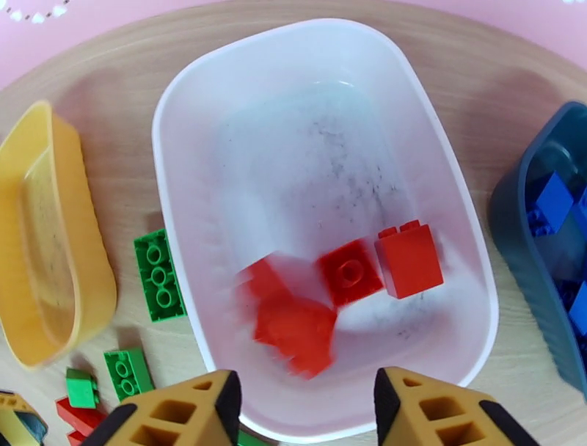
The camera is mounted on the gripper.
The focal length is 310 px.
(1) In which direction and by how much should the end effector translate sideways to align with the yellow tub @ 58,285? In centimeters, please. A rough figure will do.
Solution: 25 to the left
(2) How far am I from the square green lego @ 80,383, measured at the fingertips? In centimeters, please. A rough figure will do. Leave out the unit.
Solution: 26
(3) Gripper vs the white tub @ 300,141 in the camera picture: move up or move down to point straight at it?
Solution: up
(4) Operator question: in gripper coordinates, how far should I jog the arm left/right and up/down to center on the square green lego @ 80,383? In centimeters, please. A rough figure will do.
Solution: 21 to the left, 14 down
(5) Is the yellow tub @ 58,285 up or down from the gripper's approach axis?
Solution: down
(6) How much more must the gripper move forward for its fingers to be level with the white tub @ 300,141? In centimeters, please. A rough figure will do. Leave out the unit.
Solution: 17
